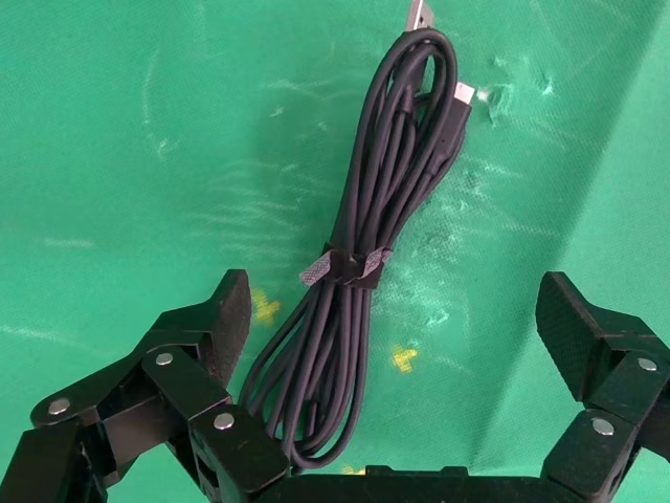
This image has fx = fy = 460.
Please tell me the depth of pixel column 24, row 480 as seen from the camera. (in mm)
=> 78
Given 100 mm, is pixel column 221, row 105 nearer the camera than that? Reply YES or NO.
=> NO.
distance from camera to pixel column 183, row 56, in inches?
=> 7
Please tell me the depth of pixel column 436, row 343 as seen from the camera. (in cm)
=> 19
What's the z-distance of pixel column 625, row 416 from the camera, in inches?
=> 3
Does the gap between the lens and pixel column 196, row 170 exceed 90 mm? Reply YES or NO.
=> YES.
